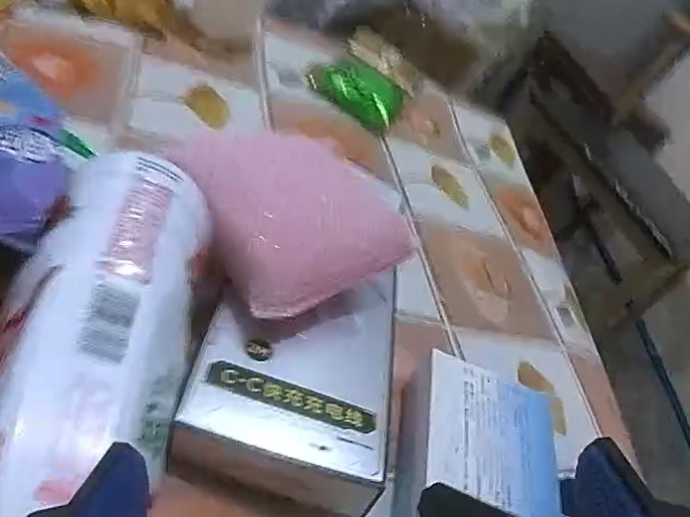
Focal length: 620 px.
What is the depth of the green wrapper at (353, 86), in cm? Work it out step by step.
True span ~ 7.3 cm
Edges: (324, 65), (397, 117)
Apparent span = sqrt((397 - 324)**2 + (117 - 65)**2) = 90 px
Distance = focal length * true span / apparent span = 620 * 7.3 / 90 = 50.3 cm
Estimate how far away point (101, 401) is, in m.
0.159
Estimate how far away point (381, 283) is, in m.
0.305
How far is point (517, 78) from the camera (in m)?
1.505
